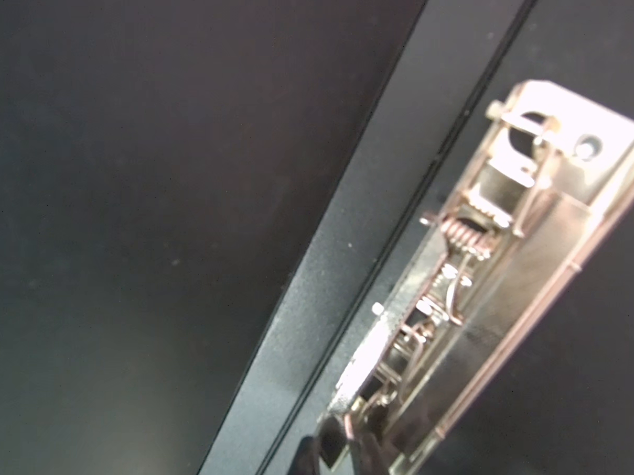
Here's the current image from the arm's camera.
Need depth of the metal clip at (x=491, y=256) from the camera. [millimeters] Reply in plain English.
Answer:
The camera is separated from the metal clip at (x=491, y=256) by 73 millimeters.
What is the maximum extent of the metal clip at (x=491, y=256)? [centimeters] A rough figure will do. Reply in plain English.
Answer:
The span of the metal clip at (x=491, y=256) along its longest direction is 8 centimeters.
